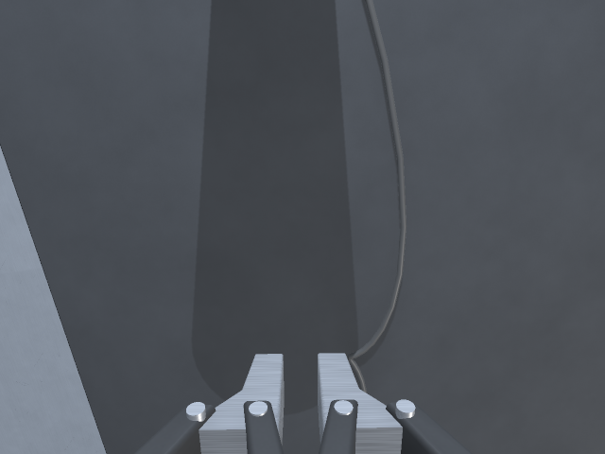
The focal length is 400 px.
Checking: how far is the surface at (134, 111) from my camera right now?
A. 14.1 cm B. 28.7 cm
B

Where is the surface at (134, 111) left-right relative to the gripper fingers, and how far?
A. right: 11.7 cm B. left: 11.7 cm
B

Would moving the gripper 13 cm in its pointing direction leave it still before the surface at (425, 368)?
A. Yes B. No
A

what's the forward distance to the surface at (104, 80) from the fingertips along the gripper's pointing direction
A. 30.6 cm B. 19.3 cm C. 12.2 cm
B

